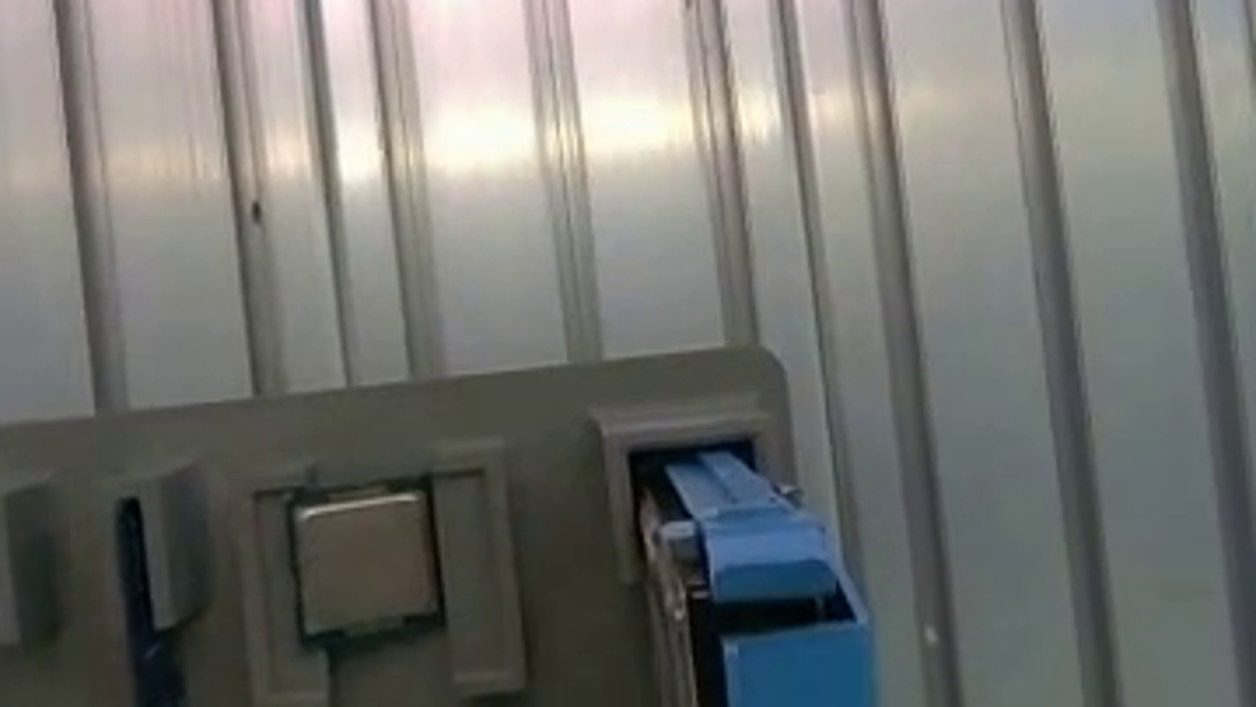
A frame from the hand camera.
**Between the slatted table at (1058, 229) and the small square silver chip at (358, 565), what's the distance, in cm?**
19.5

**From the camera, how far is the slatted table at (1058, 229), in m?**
0.356

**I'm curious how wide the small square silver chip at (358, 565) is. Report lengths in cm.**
3.2

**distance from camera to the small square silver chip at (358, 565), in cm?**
33.0

